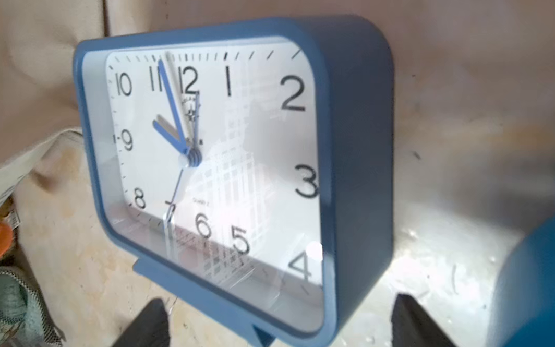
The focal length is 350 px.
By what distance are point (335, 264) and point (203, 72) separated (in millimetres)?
75

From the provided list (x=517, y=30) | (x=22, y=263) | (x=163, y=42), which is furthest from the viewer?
(x=22, y=263)

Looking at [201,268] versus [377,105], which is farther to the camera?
[201,268]

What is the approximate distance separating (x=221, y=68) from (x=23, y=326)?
1.847ft

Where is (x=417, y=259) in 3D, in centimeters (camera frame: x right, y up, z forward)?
(4.8, -2.7, 12.7)

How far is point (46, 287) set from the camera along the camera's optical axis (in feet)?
1.441

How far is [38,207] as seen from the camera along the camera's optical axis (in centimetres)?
38.5

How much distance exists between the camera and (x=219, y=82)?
119 millimetres

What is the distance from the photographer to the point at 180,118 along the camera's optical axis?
141 mm

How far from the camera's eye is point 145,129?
6.18 inches

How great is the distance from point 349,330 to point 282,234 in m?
0.065

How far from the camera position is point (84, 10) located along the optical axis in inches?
7.92

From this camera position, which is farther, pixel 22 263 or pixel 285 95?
pixel 22 263

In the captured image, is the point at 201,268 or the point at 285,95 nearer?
the point at 285,95

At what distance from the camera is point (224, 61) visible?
11.4 centimetres

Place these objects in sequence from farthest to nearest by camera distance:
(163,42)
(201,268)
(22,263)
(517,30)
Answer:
1. (22,263)
2. (201,268)
3. (163,42)
4. (517,30)

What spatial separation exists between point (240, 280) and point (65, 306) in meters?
0.366

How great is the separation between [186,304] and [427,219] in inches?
6.88

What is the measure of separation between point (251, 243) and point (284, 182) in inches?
1.21

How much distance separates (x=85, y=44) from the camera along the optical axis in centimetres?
15.3

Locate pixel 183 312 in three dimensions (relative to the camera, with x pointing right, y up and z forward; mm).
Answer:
(-62, -84, 244)

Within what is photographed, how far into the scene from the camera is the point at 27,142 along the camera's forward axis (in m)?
0.205

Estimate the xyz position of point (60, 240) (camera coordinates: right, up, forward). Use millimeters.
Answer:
(-221, -62, 365)
